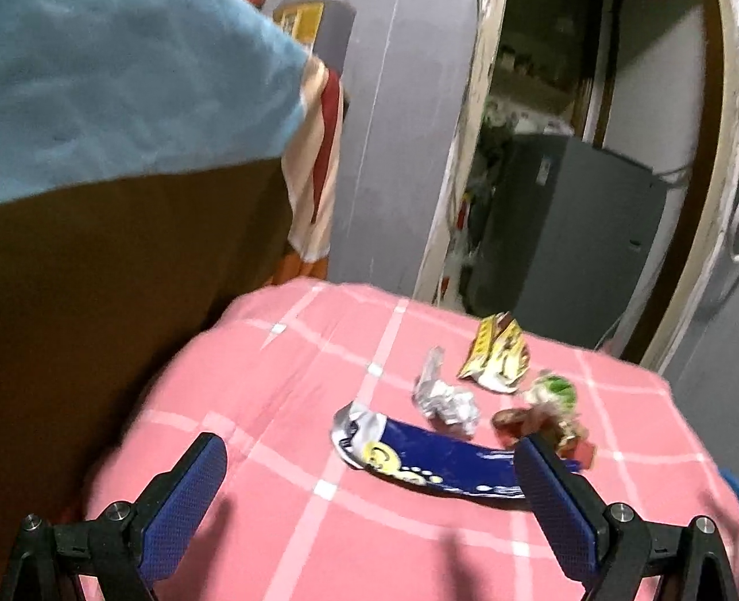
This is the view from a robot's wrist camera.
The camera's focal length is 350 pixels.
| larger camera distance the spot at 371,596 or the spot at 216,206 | The spot at 216,206 |
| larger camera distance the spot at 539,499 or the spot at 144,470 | The spot at 144,470 |
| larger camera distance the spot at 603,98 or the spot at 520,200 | The spot at 603,98 |
